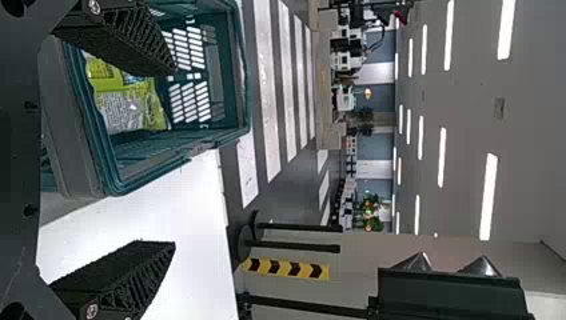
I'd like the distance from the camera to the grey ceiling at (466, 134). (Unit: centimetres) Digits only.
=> 463.8
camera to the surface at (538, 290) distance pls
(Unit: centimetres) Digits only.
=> 207.3
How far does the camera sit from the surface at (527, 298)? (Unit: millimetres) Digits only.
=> 2058
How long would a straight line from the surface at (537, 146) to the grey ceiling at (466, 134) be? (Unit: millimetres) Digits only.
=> 1973
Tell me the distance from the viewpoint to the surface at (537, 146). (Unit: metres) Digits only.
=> 2.754
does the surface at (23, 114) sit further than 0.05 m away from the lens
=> yes
